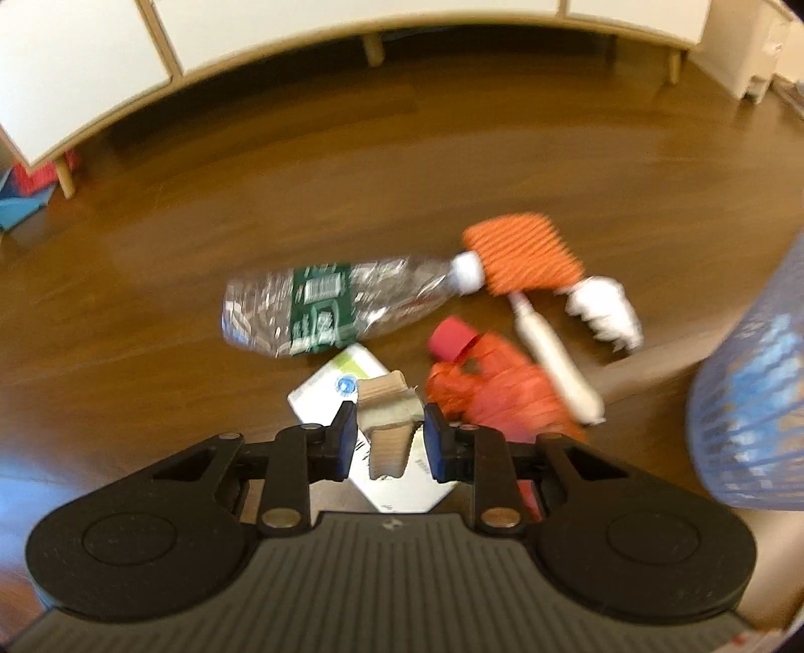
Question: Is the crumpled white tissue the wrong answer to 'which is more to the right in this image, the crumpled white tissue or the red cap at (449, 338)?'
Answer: No

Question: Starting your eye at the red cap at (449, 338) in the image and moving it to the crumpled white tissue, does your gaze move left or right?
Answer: Right

